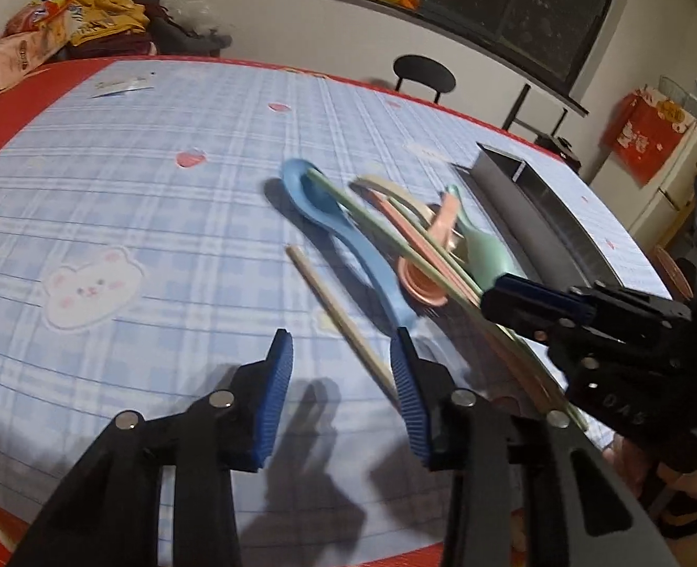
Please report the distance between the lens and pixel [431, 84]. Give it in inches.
39.6in, roughly.
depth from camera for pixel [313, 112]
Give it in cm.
Looks like 35.3cm.
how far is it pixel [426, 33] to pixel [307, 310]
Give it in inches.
Close to 53.0in.
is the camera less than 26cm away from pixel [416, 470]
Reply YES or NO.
YES
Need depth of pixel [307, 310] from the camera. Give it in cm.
17.4cm or so.
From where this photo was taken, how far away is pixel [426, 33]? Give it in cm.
99.0cm or so.
